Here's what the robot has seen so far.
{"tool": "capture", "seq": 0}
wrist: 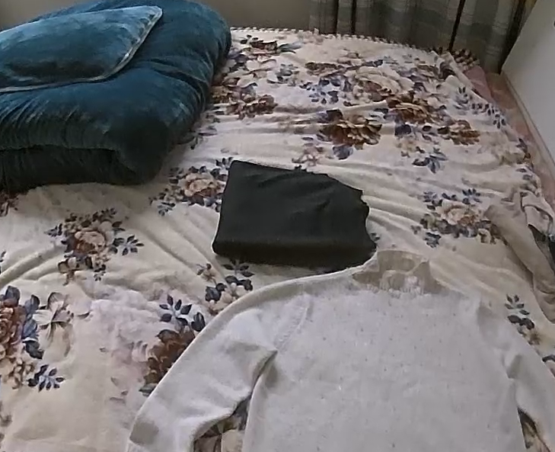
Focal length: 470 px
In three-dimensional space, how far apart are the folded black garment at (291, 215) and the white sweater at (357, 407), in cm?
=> around 40.1 cm
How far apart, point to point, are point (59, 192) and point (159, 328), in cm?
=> around 48.8 cm
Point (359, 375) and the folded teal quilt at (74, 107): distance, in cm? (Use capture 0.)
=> around 83.2 cm
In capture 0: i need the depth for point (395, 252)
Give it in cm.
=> around 91.8 cm
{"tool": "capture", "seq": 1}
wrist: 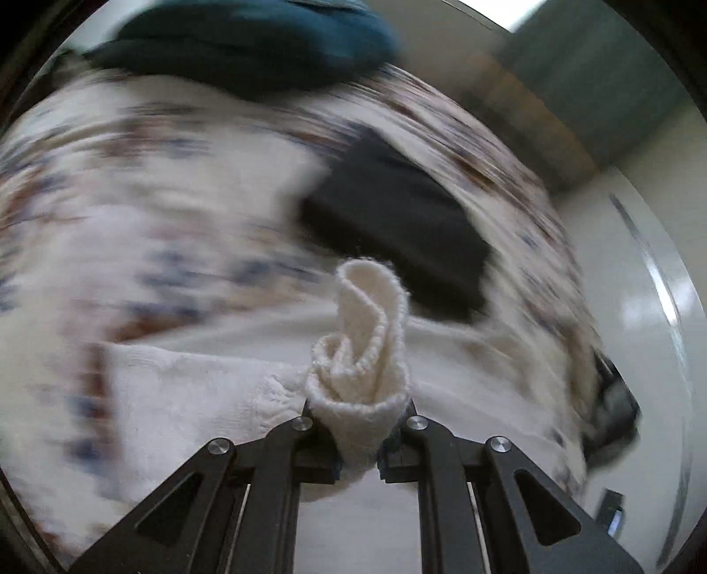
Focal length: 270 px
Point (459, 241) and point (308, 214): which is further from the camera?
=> point (459, 241)
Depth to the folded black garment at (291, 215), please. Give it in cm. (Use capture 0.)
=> around 93.6 cm
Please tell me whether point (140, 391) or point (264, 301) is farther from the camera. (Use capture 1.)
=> point (264, 301)
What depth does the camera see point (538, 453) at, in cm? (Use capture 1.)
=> around 36.1 cm
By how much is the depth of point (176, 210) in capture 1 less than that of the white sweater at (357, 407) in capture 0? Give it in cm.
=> 43.6 cm
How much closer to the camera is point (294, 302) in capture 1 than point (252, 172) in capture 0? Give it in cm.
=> 72.5 cm
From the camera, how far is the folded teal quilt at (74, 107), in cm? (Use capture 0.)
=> around 97.3 cm
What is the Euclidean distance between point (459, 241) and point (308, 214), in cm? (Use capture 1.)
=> around 23.9 cm
